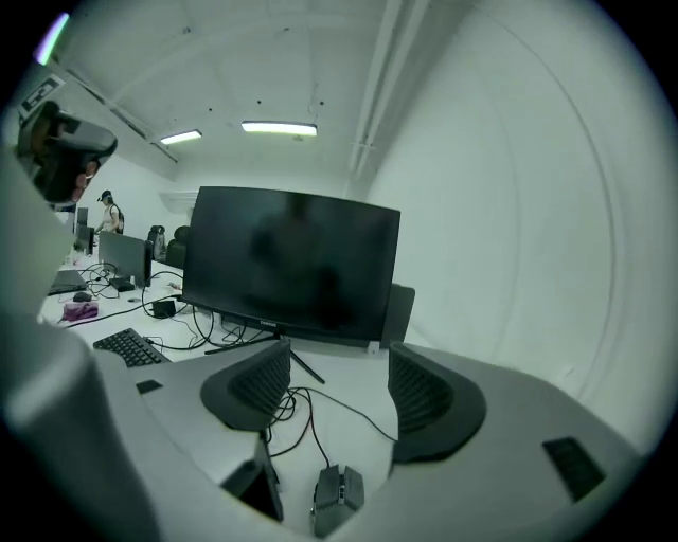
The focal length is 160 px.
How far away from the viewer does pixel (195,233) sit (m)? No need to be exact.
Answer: 0.38 metres
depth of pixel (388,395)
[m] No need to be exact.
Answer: 0.34 metres
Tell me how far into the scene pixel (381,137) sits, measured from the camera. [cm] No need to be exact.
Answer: 211 centimetres
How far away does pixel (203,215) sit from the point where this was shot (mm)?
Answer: 377 millimetres
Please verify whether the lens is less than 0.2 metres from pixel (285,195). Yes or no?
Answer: No
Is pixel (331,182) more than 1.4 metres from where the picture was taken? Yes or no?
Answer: Yes
